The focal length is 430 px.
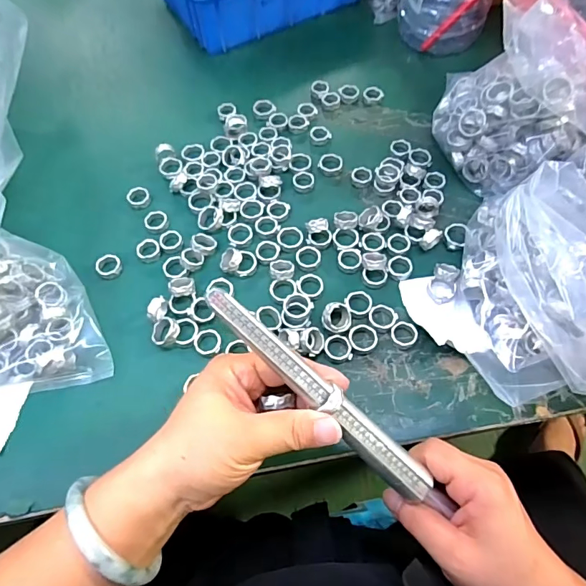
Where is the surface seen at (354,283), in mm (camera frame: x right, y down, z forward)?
(52, -8, 366)

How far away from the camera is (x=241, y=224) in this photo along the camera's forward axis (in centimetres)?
38.8

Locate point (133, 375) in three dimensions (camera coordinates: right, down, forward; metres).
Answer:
(-0.122, 0.063, 0.330)

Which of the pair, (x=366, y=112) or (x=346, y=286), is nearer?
(x=346, y=286)

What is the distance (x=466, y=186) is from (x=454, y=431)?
0.759 ft

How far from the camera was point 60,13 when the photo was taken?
1.879 ft

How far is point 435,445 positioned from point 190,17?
52.7cm

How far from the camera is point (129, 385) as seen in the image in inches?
12.87

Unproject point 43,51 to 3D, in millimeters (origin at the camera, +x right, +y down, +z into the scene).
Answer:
(-307, -297, 530)

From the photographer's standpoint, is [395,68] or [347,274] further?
[395,68]

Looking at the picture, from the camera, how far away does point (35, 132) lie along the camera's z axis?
1.502ft

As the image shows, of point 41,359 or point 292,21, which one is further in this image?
point 292,21

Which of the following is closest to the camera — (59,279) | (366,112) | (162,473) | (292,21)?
(162,473)

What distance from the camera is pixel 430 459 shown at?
0.898 ft

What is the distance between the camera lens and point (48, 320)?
336 millimetres

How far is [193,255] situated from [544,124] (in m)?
0.318

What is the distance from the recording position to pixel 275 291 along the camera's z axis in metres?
0.363

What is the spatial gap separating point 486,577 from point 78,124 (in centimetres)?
53.4

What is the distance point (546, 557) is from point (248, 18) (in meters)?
0.572

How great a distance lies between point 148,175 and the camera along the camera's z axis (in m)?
0.432

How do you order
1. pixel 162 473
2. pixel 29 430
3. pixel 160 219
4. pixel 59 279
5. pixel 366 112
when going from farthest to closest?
pixel 366 112 → pixel 160 219 → pixel 59 279 → pixel 29 430 → pixel 162 473

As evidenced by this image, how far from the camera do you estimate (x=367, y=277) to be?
0.362 metres

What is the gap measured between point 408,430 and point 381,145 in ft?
0.926
